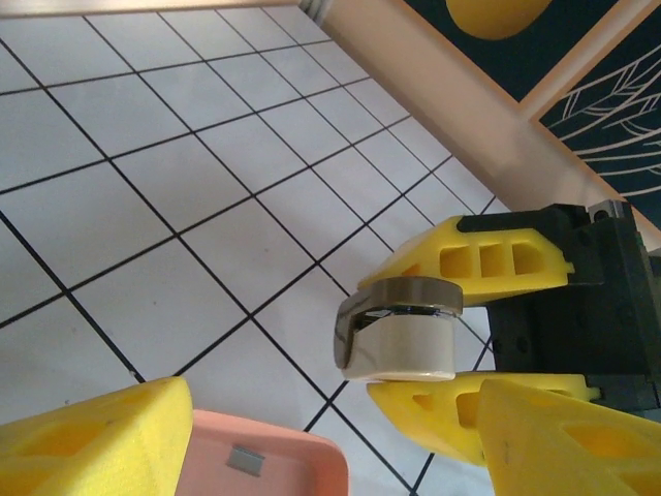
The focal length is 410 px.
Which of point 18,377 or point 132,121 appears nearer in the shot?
point 18,377

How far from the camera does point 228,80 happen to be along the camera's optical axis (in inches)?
20.81

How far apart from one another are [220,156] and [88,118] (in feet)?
0.427

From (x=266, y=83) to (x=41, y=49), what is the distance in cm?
25.7

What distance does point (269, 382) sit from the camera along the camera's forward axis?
1.094 ft

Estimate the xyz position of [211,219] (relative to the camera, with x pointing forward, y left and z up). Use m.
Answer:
(0.396, 0.114, 0.030)

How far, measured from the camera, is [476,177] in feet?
2.485

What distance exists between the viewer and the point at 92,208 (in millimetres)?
346

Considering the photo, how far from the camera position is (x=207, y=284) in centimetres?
35.6

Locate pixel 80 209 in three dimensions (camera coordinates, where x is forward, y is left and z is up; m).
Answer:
(0.341, 0.209, 0.034)

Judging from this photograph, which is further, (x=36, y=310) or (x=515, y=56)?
(x=515, y=56)

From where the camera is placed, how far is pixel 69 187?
34.7cm

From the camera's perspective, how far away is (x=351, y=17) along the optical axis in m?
0.757

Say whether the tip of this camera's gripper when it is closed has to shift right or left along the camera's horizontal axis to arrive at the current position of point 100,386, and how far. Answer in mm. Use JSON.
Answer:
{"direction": "left", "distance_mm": 158}

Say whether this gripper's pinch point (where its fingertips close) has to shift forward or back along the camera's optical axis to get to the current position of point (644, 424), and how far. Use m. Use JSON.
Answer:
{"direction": "back", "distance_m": 0.025}

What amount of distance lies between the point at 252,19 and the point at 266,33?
35mm

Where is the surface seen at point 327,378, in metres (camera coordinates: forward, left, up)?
(0.359, 0.001, -0.113)

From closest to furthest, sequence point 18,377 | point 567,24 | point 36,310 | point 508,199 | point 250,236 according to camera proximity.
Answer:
1. point 18,377
2. point 36,310
3. point 250,236
4. point 567,24
5. point 508,199

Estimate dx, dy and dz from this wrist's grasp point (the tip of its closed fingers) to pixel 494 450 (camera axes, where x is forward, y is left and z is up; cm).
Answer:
(-0.8, -3.4, -0.8)

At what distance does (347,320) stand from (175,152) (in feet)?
1.147

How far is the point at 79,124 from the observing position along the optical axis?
0.387 metres

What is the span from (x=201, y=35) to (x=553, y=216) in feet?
1.849

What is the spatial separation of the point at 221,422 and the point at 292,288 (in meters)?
0.155

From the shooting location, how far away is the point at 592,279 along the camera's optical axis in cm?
13.6

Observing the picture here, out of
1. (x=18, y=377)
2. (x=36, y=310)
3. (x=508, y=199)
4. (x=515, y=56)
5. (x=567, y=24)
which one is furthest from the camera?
(x=508, y=199)

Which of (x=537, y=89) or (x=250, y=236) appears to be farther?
(x=537, y=89)

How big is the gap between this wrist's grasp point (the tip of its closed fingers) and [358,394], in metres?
0.288
